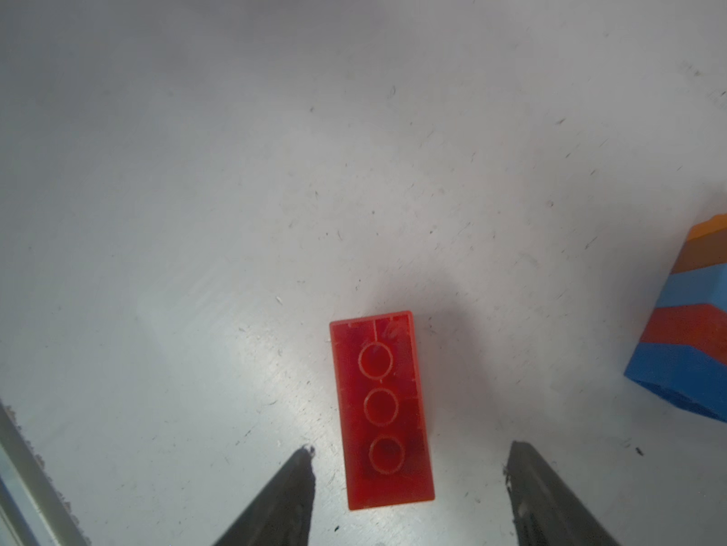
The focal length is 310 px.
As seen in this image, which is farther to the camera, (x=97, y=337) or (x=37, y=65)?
(x=37, y=65)

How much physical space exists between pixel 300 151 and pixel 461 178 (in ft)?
0.304

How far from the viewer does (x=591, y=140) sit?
161 mm

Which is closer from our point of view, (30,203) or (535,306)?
(535,306)

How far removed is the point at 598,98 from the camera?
0.538ft

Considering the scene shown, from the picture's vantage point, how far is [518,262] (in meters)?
0.156

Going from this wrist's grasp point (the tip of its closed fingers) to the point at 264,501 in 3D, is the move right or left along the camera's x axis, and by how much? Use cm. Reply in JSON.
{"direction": "left", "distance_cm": 3.6}

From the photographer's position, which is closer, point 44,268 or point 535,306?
point 535,306

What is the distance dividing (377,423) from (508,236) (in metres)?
0.112

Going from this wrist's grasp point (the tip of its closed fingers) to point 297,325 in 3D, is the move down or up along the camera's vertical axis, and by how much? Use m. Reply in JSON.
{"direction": "up", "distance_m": 0.028}

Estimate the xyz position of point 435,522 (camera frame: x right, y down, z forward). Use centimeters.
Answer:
(3.6, 11.5, 14.3)

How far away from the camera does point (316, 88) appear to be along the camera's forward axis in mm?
186

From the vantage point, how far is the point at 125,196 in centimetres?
19.0

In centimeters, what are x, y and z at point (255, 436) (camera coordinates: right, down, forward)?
(-5.5, 8.0, 16.0)

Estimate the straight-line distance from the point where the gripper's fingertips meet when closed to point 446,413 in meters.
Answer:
0.066

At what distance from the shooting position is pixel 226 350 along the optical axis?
0.169 metres

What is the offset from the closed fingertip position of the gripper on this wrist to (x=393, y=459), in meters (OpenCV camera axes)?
(-0.002, 0.011, 0.020)

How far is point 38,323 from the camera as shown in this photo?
18.4cm

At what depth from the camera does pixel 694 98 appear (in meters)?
0.157

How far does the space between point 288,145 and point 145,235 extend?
3.69 inches

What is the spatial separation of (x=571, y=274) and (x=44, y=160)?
1.004 feet

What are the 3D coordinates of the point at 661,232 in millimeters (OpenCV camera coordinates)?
(158, -20, 149)

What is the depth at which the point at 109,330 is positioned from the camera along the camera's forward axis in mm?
179

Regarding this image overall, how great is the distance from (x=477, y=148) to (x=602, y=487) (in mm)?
174

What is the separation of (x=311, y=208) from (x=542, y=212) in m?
0.126

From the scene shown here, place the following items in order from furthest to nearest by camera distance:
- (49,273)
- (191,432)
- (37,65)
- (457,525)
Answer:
(37,65) → (49,273) → (191,432) → (457,525)

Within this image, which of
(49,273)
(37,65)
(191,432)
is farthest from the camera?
(37,65)
